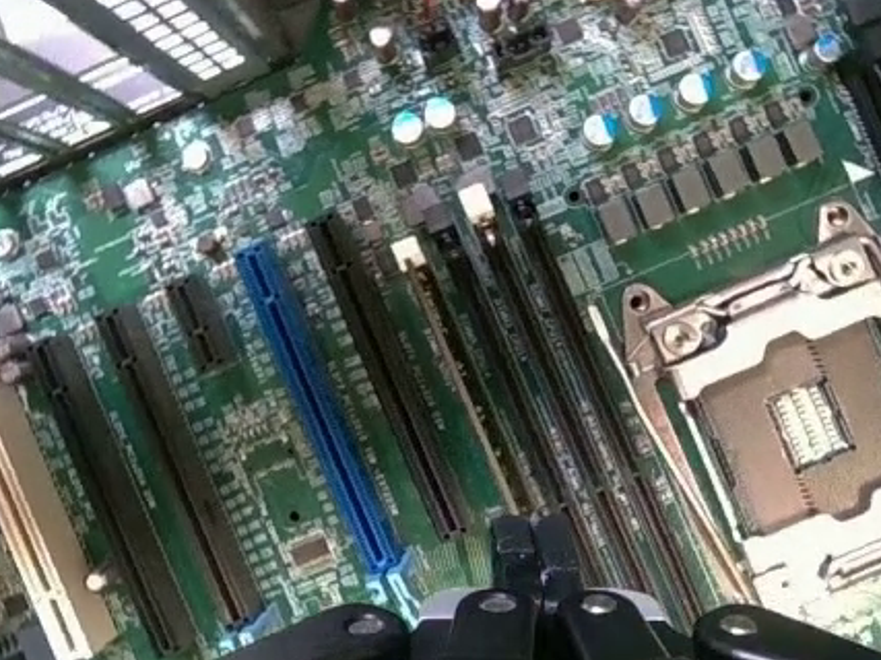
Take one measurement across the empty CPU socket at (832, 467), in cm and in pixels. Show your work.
True span ≈ 8.5 cm
Opposite edges: (747, 274), (880, 574)
Span in the image = √((880 − 747)² + (574 − 274)²) = 328 px
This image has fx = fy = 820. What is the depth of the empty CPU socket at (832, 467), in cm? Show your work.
Depth = focal length × true span ÷ span in the image = 820 × 8.5 ÷ 328 = 21.2 cm
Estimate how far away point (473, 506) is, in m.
0.215
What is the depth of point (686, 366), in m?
0.206
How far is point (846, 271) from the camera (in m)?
0.207
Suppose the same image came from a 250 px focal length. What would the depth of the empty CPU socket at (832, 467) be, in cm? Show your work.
Depth = focal length × true span ÷ span in the image = 250 × 8.5 ÷ 328 = 6.5 cm
